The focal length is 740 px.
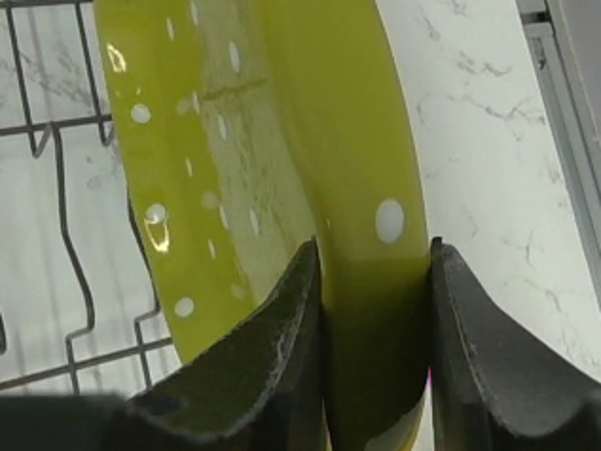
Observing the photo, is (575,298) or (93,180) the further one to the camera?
(575,298)

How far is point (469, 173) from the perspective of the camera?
1.451 feet

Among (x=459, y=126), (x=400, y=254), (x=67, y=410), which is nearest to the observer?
(x=67, y=410)

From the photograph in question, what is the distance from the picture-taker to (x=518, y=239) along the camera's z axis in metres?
0.45

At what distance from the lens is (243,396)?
0.08m

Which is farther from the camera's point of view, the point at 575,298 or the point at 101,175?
the point at 575,298

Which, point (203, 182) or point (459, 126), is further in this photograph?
point (459, 126)

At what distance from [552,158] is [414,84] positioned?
10.6 centimetres

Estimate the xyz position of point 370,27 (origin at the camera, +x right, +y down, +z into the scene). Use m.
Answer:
(0.012, -0.035, 0.127)

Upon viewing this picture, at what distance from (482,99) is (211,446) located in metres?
0.43

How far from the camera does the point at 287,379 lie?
0.08 m

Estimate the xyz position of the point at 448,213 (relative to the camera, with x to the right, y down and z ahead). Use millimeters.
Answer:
(88, -7, 434)

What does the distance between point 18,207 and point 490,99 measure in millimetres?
275

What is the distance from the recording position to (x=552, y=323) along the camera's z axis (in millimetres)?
445

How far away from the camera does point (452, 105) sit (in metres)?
0.45

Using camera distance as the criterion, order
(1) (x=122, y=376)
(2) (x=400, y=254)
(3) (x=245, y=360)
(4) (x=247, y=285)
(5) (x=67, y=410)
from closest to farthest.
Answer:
(5) (x=67, y=410) < (3) (x=245, y=360) < (2) (x=400, y=254) < (4) (x=247, y=285) < (1) (x=122, y=376)

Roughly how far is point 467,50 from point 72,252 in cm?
26.0

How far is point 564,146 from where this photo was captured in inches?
19.44

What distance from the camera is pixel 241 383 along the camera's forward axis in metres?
0.08

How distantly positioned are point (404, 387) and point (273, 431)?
69 mm

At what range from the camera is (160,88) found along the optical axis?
0.834ft

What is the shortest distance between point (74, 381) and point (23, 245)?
2.67 inches

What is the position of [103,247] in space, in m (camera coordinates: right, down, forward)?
(-0.094, 0.010, 0.375)
